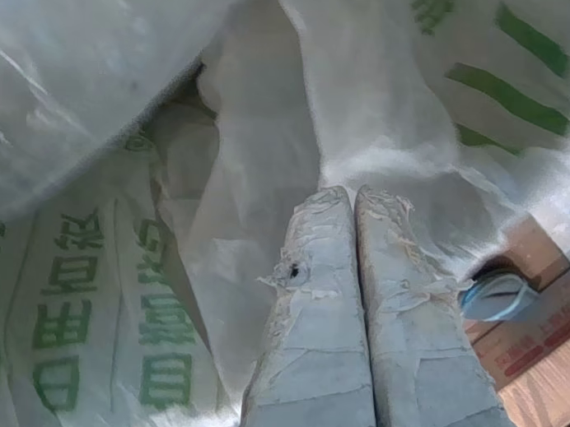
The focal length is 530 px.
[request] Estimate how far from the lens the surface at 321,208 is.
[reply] Approximately 10.5 cm
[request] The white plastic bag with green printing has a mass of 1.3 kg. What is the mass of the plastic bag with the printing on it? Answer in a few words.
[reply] 1.3 kg
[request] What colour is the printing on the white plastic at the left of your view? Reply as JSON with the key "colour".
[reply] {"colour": "green"}
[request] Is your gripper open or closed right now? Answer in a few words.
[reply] It is closed.
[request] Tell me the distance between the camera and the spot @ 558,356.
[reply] Approximately 93.0 cm
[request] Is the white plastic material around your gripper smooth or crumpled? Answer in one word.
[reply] Crumpled
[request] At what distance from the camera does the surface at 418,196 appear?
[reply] Approximately 15.6 cm
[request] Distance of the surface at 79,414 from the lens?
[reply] Approximately 14.1 cm
